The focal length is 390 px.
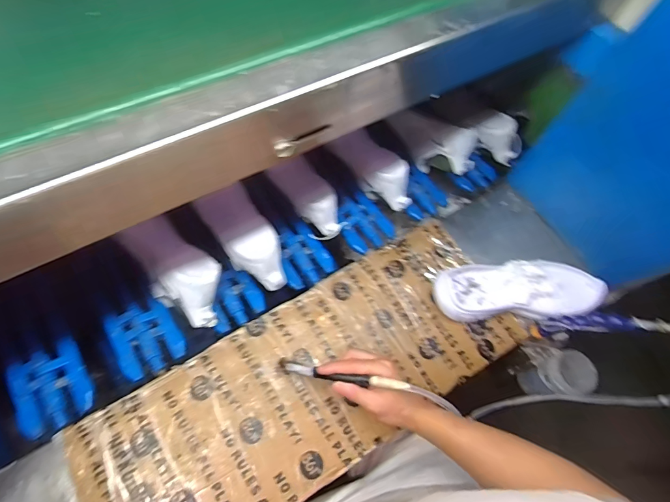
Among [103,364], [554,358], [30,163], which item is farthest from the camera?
[554,358]

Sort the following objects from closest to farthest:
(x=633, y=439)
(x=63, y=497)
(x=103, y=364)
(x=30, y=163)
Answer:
1. (x=30, y=163)
2. (x=63, y=497)
3. (x=103, y=364)
4. (x=633, y=439)

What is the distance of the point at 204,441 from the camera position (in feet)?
1.714

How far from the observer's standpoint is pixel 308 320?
61.5 centimetres

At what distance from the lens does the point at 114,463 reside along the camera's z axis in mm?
502

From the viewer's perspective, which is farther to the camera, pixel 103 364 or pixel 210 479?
pixel 103 364

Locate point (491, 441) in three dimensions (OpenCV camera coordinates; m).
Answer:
(0.194, 0.235, 0.484)

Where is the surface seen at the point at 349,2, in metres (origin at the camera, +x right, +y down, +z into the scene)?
(0.020, -0.327, 0.507)

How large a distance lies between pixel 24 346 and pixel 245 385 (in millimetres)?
342

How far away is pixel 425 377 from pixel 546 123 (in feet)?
1.785

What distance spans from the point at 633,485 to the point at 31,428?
4.645 ft

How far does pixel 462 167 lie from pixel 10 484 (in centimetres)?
85.7

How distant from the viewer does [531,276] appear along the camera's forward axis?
65.4cm

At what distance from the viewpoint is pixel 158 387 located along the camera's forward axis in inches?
21.55

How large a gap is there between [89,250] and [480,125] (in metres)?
0.767

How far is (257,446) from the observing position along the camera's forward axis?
0.533m

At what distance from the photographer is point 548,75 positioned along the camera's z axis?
2.275ft

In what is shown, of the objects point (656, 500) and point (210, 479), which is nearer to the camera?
point (210, 479)

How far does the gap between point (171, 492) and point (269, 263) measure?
0.329m

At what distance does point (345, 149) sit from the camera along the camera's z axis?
2.579ft

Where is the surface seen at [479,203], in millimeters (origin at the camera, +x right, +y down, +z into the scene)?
(280, -93, 754)

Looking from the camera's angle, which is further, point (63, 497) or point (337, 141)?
point (337, 141)

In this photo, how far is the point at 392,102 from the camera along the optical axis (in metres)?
0.799
